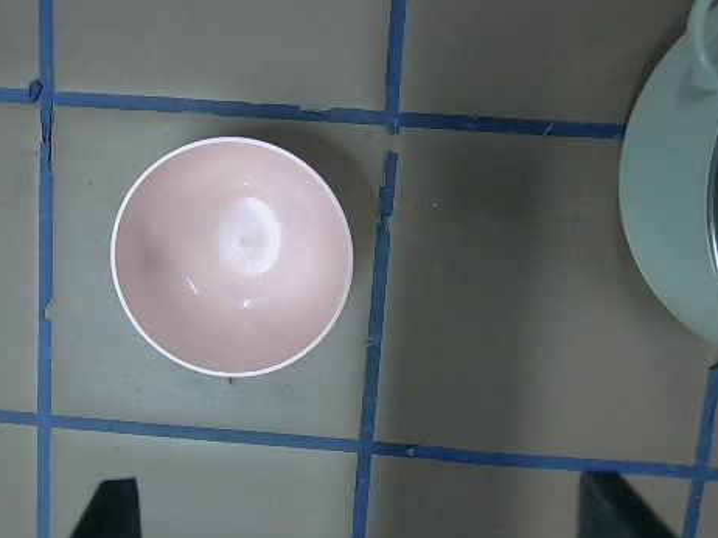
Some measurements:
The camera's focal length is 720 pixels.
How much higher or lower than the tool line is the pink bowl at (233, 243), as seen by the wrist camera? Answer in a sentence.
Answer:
According to the wrist camera, the pink bowl at (233, 243) sits relative to the claw's center line at 17 mm up.
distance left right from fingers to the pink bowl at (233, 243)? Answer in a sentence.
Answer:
In the left-right direction, the pink bowl at (233, 243) is displaced from the claw by 58 mm to the left.
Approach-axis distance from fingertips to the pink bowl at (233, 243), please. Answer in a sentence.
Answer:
Projected onto the approach axis, the distance from the fingertips to the pink bowl at (233, 243) comes to 346 mm.
